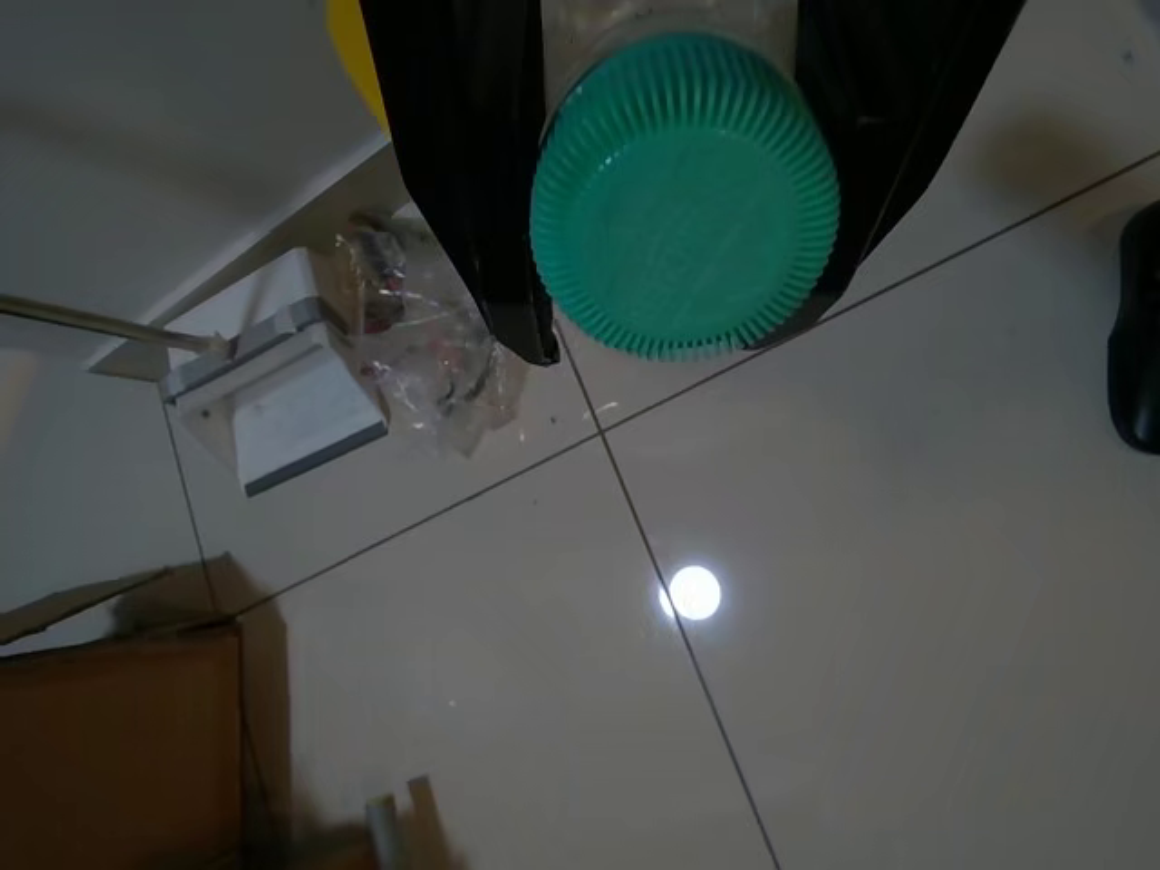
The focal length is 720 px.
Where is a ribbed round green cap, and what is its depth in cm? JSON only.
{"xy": [686, 191], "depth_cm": 6.4}
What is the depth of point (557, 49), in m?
0.07
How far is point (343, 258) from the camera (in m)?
0.74
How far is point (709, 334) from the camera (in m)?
0.07
